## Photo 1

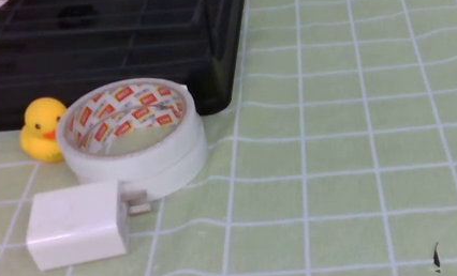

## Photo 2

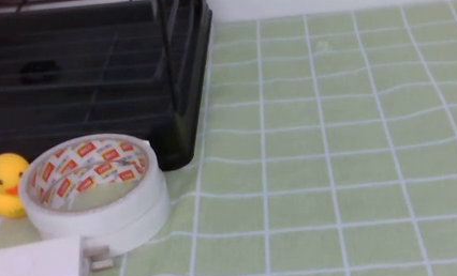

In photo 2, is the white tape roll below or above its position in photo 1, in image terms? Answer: Below
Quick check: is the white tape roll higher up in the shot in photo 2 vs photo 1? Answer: No
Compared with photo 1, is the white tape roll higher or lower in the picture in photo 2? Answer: Lower
